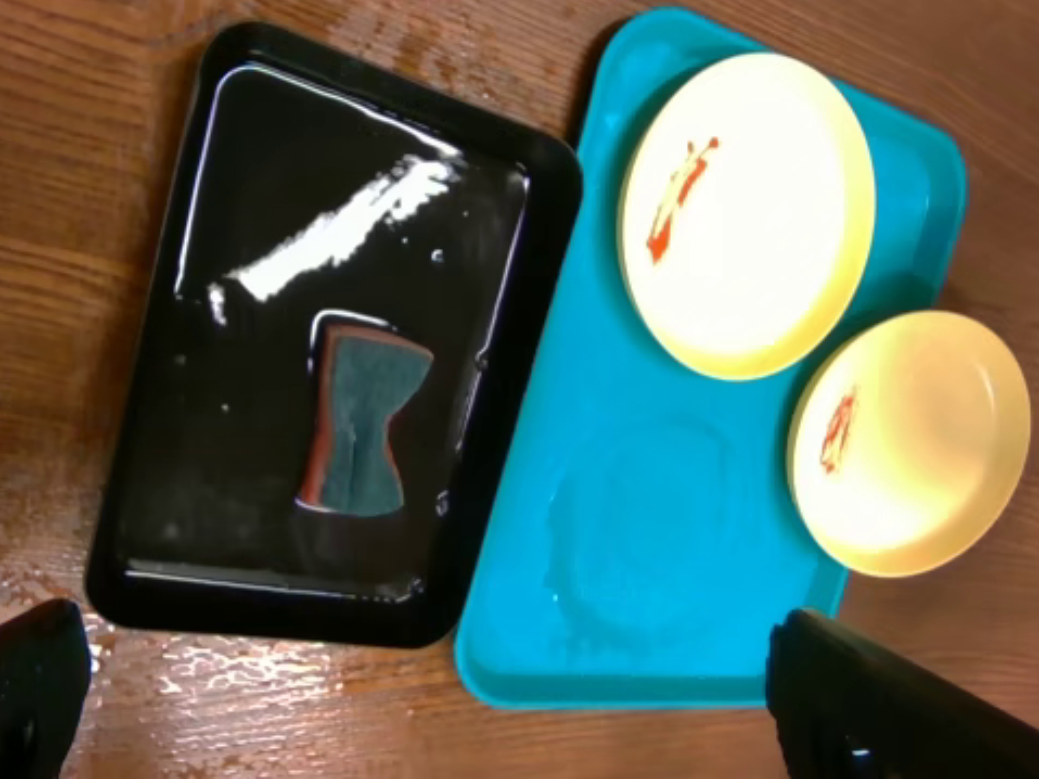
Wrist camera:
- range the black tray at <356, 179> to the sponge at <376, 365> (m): 0.09
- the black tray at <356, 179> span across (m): 0.19
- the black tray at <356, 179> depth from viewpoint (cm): 35
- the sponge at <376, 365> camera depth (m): 0.37
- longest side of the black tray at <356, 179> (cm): 28
